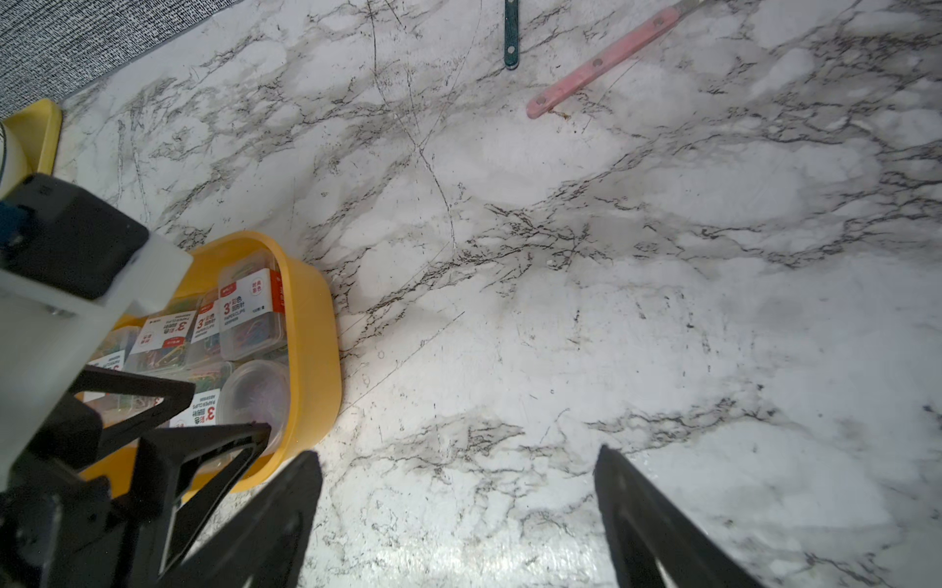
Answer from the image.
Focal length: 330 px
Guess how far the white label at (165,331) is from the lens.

279 millimetres.

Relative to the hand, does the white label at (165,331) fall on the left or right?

Left.

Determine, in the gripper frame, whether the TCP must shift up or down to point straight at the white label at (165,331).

Down.

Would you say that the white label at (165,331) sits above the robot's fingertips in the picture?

Yes.

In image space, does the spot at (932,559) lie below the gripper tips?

Yes.

